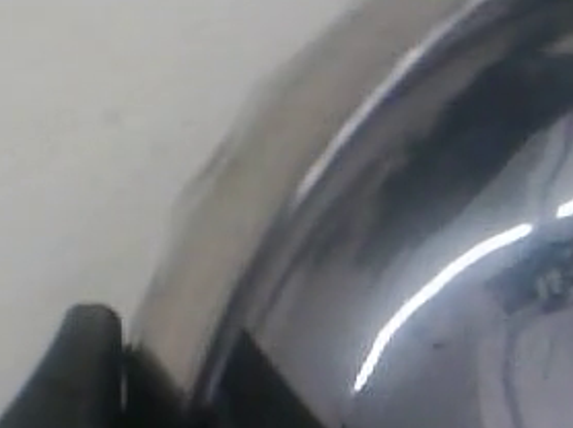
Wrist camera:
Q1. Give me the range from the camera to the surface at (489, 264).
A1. 15.4 cm

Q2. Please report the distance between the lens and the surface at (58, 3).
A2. 23.3 cm

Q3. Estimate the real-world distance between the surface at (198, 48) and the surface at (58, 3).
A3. 3.5 cm

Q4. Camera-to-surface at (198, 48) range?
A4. 24.3 cm

